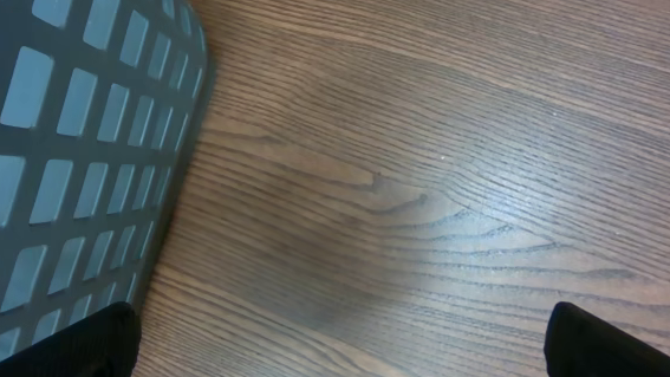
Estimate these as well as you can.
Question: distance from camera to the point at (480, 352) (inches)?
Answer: Depth: 10.6in.

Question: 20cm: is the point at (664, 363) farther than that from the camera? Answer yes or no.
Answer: No

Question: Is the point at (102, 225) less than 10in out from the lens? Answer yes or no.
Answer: Yes

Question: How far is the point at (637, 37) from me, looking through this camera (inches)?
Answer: Roughly 10.2in from the viewpoint.

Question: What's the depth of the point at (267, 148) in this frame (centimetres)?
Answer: The camera is 28.9cm from the point at (267, 148).

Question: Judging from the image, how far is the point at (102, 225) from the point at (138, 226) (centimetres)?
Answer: Approximately 4.1cm.

